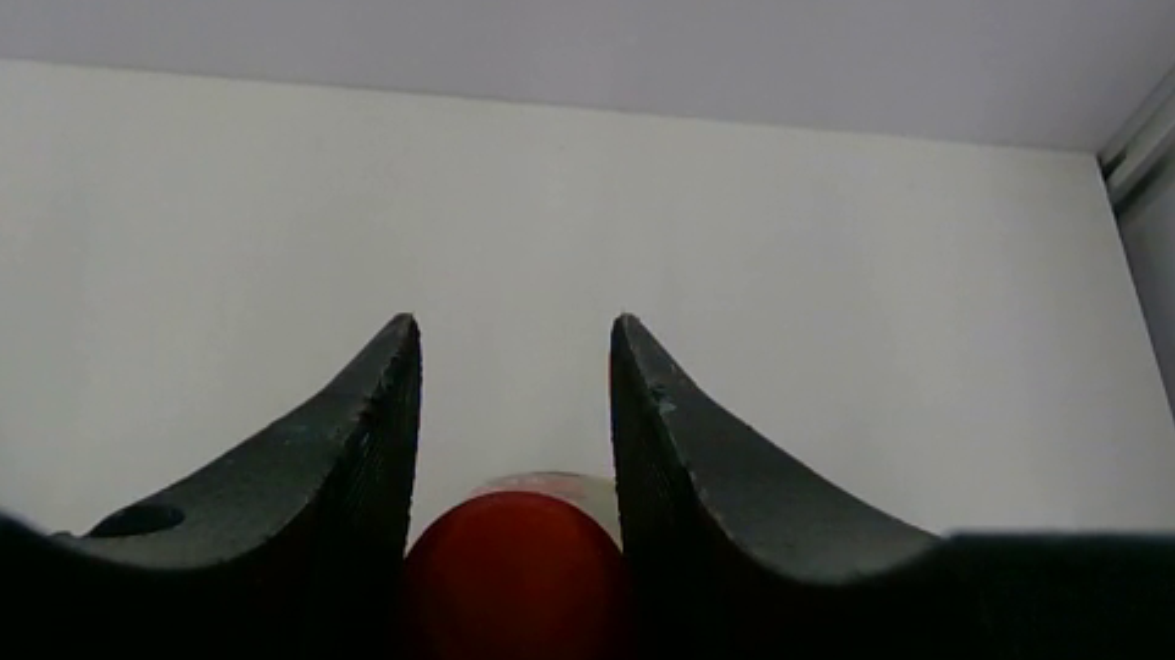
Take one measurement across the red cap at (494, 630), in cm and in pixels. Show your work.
True span: about 2.5 cm
Edges: (401, 630), (629, 630)
Apparent span = 629 - 401 = 228 px
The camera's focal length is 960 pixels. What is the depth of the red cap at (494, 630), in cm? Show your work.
Distance = focal length * true span / apparent span = 960 * 2.5 / 228 = 10.5 cm
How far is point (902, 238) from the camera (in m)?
0.566
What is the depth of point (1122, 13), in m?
0.507
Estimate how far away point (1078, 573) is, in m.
0.033
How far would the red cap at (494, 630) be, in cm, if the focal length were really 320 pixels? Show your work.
Distance = focal length * true span / apparent span = 320 * 2.5 / 228 = 3.5 cm
